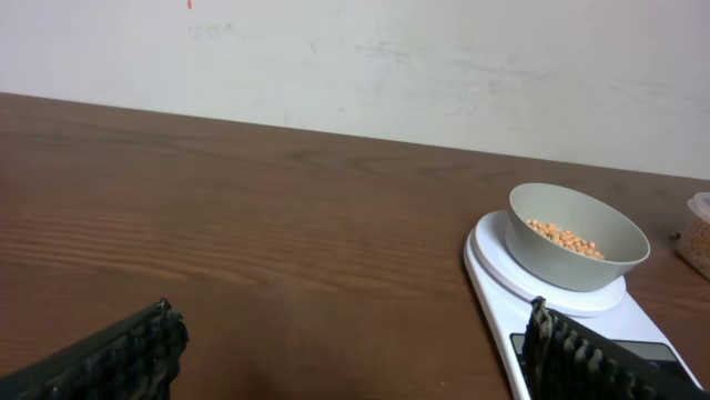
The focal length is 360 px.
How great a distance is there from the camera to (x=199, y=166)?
0.457 meters

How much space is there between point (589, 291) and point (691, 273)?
0.757 feet

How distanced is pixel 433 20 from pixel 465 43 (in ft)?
0.201

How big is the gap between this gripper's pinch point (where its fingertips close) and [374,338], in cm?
20.2

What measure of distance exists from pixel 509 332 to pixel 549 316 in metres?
0.221

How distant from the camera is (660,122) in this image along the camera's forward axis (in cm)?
62.7

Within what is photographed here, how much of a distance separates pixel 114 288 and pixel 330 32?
426mm

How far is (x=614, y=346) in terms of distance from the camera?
7.1 centimetres

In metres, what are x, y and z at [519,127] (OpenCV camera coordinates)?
(0.278, -0.126, 0.618)

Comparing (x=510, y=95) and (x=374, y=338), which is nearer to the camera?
(x=374, y=338)

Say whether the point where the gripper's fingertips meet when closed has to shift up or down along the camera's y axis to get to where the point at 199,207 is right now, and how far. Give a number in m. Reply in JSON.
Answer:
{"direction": "up", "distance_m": 0.026}

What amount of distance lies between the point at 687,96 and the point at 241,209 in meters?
0.739

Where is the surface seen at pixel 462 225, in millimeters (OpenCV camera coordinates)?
(125, 30, 435)

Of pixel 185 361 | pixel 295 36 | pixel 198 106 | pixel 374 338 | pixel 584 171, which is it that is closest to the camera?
pixel 185 361

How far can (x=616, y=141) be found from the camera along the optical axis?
64.2 centimetres

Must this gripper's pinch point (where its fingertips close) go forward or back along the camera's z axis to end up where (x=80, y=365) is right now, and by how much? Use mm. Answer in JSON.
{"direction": "back", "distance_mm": 31}

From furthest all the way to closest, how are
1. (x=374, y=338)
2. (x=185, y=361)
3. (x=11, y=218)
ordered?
(x=11, y=218) → (x=374, y=338) → (x=185, y=361)

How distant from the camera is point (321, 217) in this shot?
0.407m

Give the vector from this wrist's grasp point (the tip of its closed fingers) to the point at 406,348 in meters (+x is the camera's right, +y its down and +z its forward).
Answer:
(0.039, 0.081, 0.184)

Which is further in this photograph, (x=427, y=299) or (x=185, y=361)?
(x=427, y=299)

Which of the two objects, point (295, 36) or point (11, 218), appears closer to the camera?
point (11, 218)

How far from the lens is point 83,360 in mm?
66

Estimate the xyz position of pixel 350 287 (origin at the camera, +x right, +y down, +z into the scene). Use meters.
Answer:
(-0.007, 0.078, 0.324)

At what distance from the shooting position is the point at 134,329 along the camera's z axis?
3.05 inches

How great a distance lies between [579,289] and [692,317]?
0.167 metres

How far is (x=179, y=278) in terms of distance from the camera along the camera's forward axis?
0.303 m

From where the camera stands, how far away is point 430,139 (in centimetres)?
62.3
